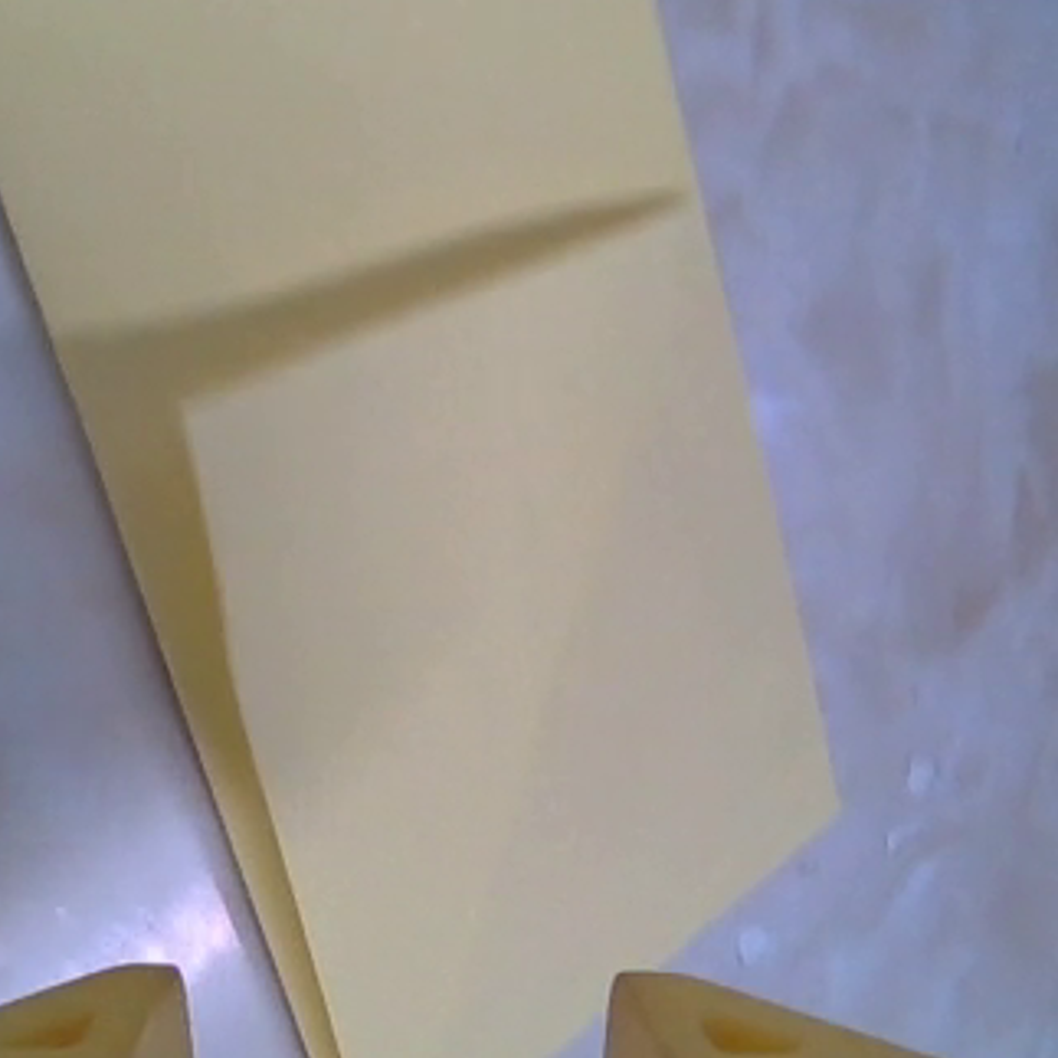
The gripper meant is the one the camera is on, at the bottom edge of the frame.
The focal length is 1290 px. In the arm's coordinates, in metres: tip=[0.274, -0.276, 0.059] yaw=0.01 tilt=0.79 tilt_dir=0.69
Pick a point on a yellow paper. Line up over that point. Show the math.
Yellow paper: pixel (302, 31)
Spot straight below the gripper: (119, 908)
Offset right in the picture ≈ 0.019 m
Offset up in the picture ≈ 0.093 m
Picture right, in the arm's axes = (cos(yaw), sin(yaw)) = (cos(0.01), sin(0.01)) = (1.000, 0.010)
Picture up, in the arm's axes = (-sin(yaw), cos(yaw)) = (-0.010, 1.000)
Move = offset right × picture right + offset up × picture up = 0.019 × (1.000, 0.010) + 0.093 × (-0.010, 1.000) = (0.018, 0.093) m
New position = tip + move = (0.274, -0.276) + (0.018, 0.093) = (0.292, -0.183) m
Distance to move = √(0.018² + 0.093²) = 0.095 m
Already lined up (within 0.02 m)? 0.095 ≥ 0.02, so no
